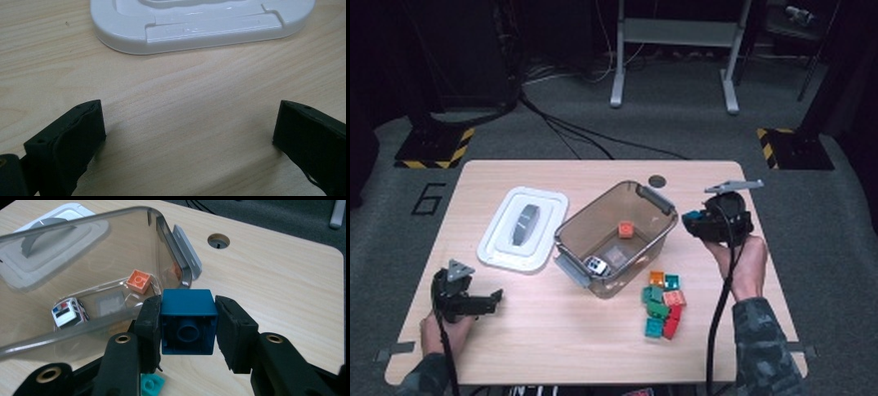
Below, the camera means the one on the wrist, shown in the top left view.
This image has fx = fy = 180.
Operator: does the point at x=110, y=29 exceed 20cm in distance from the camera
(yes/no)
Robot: No.
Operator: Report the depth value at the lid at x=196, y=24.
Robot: Approx. 12.0cm.
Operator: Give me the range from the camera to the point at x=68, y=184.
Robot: Approx. 6.2cm.
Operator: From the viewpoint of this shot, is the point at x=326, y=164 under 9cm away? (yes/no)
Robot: Yes.
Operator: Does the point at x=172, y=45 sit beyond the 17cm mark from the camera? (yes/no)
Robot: No.
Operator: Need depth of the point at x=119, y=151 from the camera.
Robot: Approx. 9.4cm.
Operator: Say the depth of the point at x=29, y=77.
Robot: Approx. 11.5cm.
